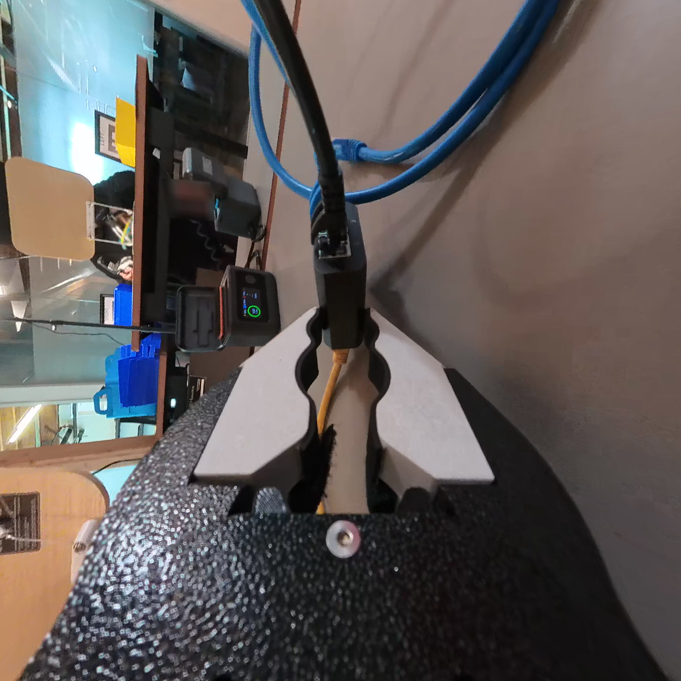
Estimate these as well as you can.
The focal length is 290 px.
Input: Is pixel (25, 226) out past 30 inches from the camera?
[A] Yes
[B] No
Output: A
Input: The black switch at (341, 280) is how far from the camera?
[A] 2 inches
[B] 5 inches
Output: B
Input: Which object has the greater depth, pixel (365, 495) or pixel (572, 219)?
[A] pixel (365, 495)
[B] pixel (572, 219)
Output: A
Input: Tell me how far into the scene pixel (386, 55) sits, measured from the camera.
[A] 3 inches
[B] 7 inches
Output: B
